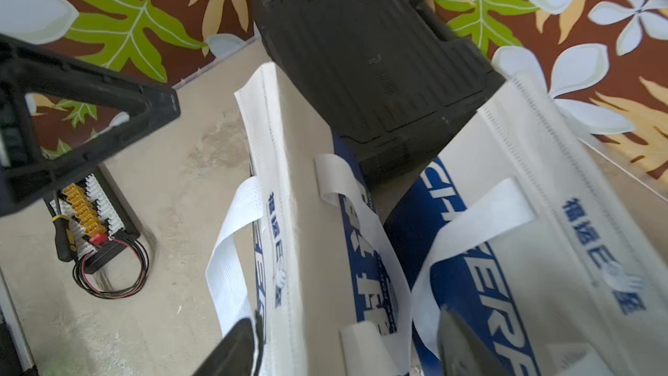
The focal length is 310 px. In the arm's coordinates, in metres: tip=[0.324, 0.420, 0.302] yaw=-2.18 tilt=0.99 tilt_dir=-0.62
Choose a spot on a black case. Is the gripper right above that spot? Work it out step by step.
Black case: at (366, 44)
Spot straight below the gripper: (347, 340)
Offset right in the picture ≈ 0.026 m
Offset up in the picture ≈ 0.360 m
Picture right, in the arm's axes = (cos(yaw), sin(yaw)) = (cos(-2.18), sin(-2.18)) = (-0.572, -0.820)
Picture up, in the arm's axes = (-sin(yaw), cos(yaw)) = (0.820, -0.572)
Move = offset right × picture right + offset up × picture up = 0.026 × (-0.572, -0.820) + 0.360 × (0.820, -0.572) = (0.280, -0.227) m
Goal = tip + move = (0.324, 0.420) + (0.280, -0.227) = (0.604, 0.193) m
Length of the move = √(0.280² + (-0.227)²) = 0.360 m
Lined up (within 0.02 m)? 0.360 ≥ 0.02, so no
